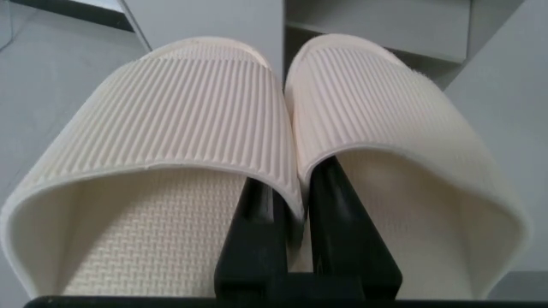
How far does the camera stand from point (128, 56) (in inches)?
33.10

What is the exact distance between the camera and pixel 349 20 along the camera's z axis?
488mm

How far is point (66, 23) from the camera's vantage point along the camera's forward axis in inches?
31.48

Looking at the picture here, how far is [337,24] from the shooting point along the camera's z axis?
487 millimetres

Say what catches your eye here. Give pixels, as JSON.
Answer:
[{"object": "white slippers", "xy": [198, 128]}]
